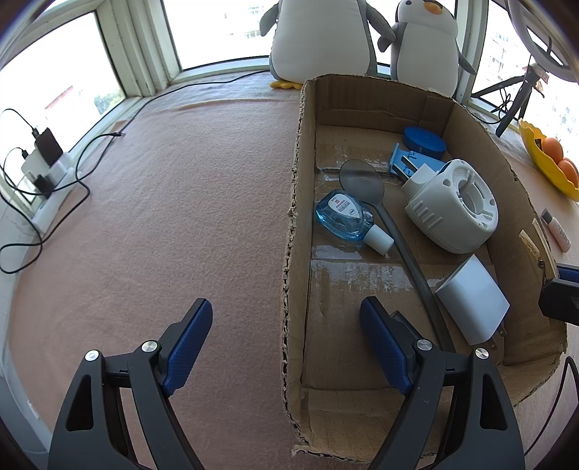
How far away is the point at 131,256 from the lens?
0.16 m

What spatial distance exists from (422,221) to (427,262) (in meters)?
0.03

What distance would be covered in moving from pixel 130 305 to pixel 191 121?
259mm

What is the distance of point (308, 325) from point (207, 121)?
10.97 inches

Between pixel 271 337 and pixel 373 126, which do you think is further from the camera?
pixel 373 126

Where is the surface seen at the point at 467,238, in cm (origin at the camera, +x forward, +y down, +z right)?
(10.2, -0.1, 11.2)

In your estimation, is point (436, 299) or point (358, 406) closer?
point (358, 406)

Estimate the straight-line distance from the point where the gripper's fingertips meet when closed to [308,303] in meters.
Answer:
0.01

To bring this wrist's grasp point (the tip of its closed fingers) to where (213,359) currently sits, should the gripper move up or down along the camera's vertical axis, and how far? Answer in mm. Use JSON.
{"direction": "down", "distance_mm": 37}

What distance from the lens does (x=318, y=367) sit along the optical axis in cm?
10.5

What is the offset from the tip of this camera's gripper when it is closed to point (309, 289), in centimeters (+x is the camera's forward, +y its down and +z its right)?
(-0.1, -0.5, 1.5)

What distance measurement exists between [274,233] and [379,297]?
0.08 m

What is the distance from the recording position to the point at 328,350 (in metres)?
0.11

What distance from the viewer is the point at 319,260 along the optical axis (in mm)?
138

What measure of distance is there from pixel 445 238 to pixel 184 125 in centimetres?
32.7

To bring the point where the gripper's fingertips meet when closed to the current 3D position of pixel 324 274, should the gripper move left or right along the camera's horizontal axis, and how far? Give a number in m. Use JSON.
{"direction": "right", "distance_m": 0.025}

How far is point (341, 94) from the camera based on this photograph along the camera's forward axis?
0.19 metres

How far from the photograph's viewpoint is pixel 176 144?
23.7cm

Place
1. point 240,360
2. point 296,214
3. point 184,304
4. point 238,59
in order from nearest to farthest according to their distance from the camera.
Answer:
point 296,214 → point 240,360 → point 184,304 → point 238,59

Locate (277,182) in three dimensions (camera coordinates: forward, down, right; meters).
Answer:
(0.183, -0.048, -0.006)

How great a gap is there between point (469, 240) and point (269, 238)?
13.5 centimetres

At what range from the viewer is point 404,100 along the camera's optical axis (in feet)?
0.57

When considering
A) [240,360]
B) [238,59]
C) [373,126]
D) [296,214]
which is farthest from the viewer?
[238,59]

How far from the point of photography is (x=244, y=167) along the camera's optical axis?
19.6 cm

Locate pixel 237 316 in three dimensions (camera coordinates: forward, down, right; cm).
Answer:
(12.8, 4.7, -2.9)

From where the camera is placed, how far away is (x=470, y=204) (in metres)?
0.11

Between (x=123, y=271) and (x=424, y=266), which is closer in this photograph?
(x=424, y=266)
